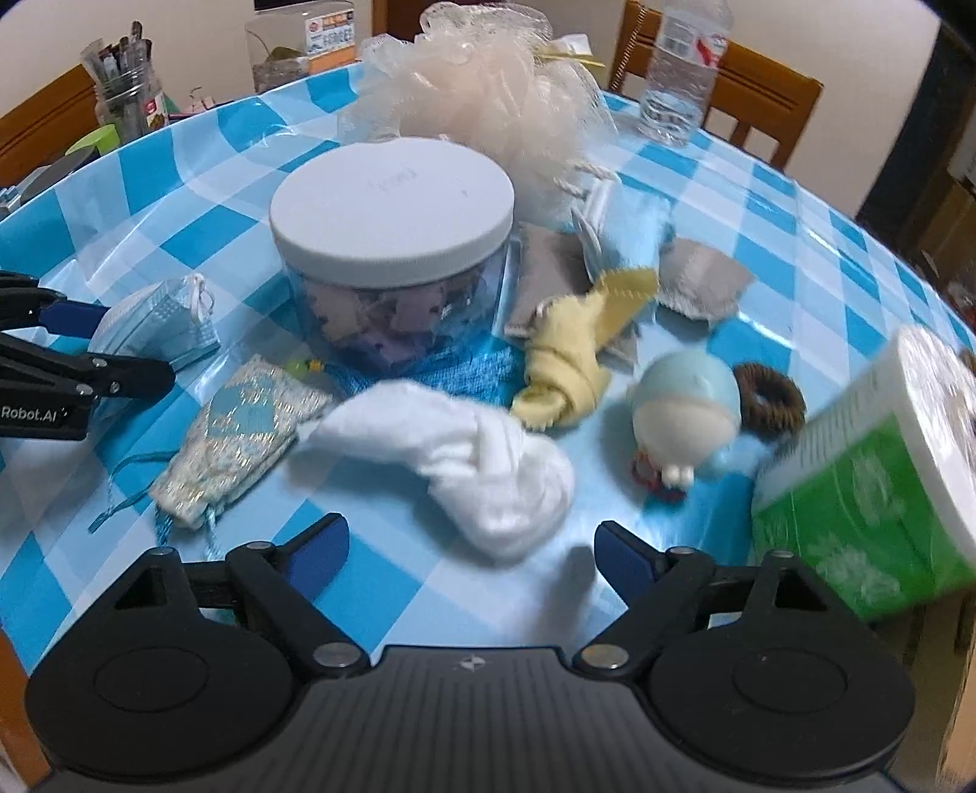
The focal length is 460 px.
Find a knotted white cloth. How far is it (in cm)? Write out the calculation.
Position in the image: (482, 464)
Edge pixels: (351, 397), (563, 523)
Size in the image = √((563 − 351)² + (523 − 397)²) = 247 px
True size ≈ 8.1 cm
Distance = focal length × true size ÷ size in the image = 460 × 8.1 ÷ 247 = 15.1 cm
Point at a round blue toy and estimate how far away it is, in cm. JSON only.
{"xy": [684, 409], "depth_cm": 15.5}
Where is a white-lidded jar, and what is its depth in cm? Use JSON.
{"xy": [391, 244], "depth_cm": 14.1}
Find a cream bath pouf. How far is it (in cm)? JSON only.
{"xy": [482, 92], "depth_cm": 17.5}
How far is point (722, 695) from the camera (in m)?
0.044
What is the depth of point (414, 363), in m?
0.186
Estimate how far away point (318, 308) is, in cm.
16.8
